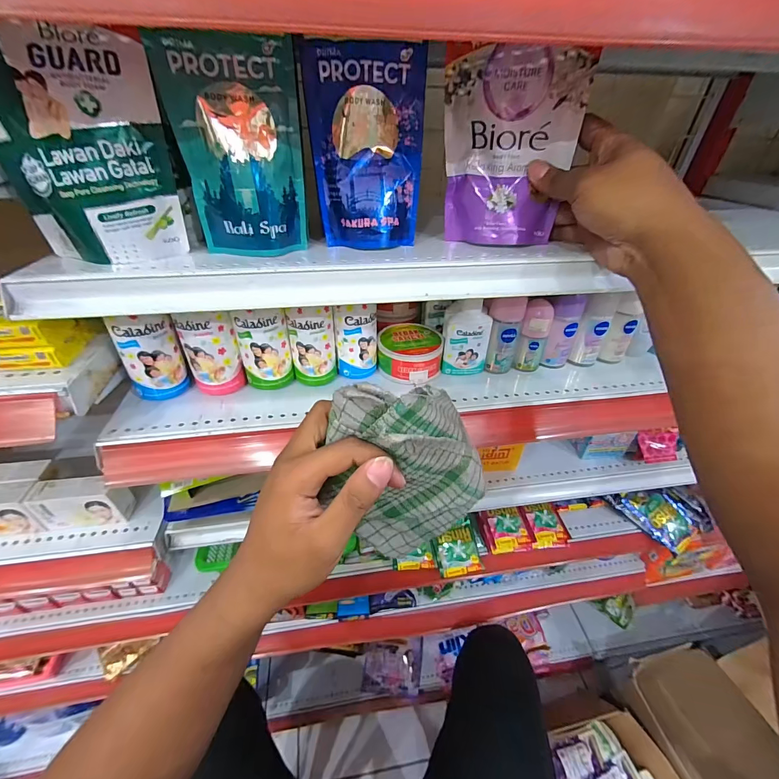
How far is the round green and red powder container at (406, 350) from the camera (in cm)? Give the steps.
Edge pixels: (377, 353), (442, 353)
Real size ≈ 8.0 cm
Size in pixels = 442 - 377 = 65 px
Focal length ≈ 360 px
Distance = focal length · real size / size in pixels = 360 · 8.0 / 65 = 44.3 cm
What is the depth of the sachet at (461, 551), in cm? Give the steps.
Edge pixels: (460, 521), (474, 574)
Real size ≈ 9.4 cm
Size in pixels = √((474 - 460)² + (574 - 521)²) = 55 px
Distance = focal length · real size / size in pixels = 360 · 9.4 / 55 = 61.5 cm
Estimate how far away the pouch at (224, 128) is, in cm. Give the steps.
Edge pixels: (214, 30), (233, 254)
Real size ≈ 17.6 cm
Size in pixels = √((233 - 214)² + (254 - 30)²) = 225 px
Distance = focal length · real size / size in pixels = 360 · 17.6 / 225 = 28.2 cm
